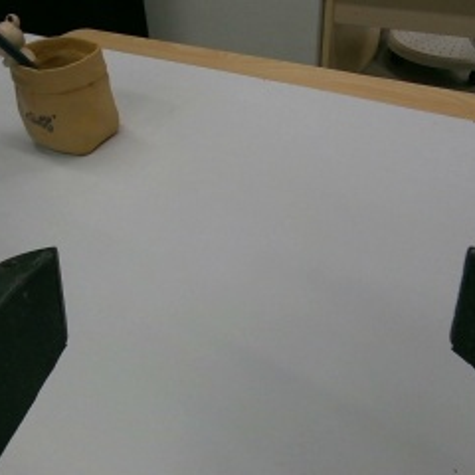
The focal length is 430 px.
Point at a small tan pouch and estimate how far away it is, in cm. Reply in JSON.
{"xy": [64, 90], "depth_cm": 33.1}
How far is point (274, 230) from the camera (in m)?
0.28
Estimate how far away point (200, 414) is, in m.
0.20
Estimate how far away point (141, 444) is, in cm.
18.8
